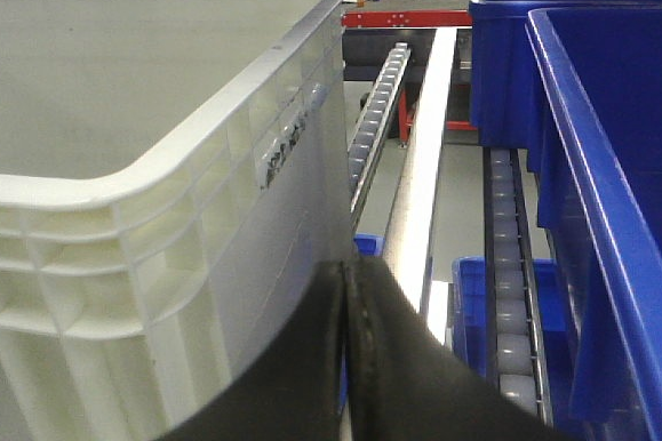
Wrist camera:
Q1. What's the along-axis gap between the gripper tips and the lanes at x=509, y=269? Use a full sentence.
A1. For the fingertips to be even with the lanes at x=509, y=269, the arm must advance 30.4 cm.

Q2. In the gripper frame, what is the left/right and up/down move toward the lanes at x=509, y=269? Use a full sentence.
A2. The alignment correction needed for the lanes at x=509, y=269 in the end effector's frame is 13.8 cm to the right and 19.5 cm down.

